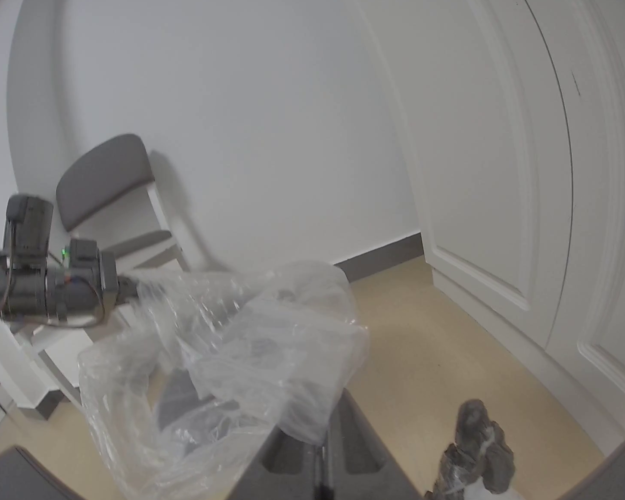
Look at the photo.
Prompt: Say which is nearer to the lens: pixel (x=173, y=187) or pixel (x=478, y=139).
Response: Pixel (x=478, y=139).

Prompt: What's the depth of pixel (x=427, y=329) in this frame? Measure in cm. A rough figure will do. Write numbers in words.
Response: Forty-eight centimetres.

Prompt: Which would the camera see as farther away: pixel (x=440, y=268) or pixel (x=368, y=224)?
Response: Pixel (x=368, y=224).

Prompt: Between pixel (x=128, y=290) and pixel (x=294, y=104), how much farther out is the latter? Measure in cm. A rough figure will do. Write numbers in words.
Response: Forty-two centimetres.

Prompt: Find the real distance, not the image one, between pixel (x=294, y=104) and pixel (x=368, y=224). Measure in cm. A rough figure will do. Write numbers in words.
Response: Forty-seven centimetres.

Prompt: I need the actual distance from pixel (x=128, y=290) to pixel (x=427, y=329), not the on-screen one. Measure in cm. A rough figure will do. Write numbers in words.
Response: Fifty-eight centimetres.

